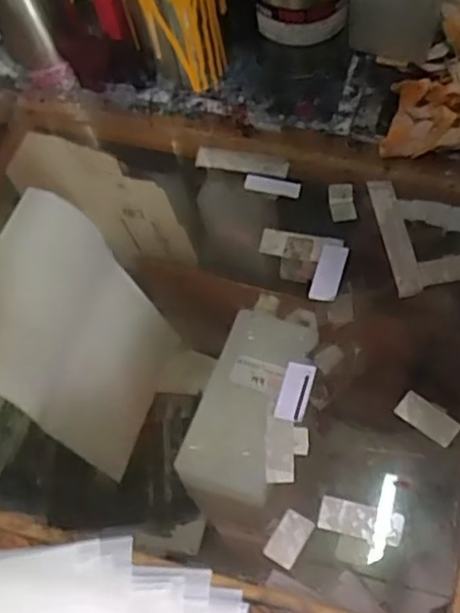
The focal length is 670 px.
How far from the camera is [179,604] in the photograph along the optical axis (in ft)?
1.722

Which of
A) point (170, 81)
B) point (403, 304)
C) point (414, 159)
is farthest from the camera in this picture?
point (170, 81)

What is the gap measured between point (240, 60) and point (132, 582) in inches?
22.06

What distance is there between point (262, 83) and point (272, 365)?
320 mm

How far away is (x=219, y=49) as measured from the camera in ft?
2.398

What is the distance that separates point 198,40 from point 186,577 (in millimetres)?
520

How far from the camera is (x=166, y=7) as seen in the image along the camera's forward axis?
2.224 feet

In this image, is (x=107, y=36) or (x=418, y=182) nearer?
(x=418, y=182)

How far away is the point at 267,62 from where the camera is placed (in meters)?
0.773

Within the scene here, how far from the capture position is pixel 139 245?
3.229ft

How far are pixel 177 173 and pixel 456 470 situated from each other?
52.0 cm

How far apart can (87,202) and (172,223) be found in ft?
0.362

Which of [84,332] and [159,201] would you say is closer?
[84,332]

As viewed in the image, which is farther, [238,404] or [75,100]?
[75,100]

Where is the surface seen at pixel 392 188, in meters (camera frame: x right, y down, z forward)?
(0.169, -0.123, 0.680)

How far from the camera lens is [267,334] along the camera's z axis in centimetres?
71.6

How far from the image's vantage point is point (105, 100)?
0.770m

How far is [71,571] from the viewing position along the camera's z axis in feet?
1.808

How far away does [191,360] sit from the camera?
1252 mm

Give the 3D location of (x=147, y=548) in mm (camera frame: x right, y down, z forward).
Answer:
(-130, 392, 1099)

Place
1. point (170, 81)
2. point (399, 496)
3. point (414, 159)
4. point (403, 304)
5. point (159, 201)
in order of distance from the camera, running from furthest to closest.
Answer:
1. point (159, 201)
2. point (170, 81)
3. point (414, 159)
4. point (403, 304)
5. point (399, 496)

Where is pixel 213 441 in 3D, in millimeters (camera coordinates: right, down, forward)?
(-14, 132, 660)

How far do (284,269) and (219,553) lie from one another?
0.619 metres
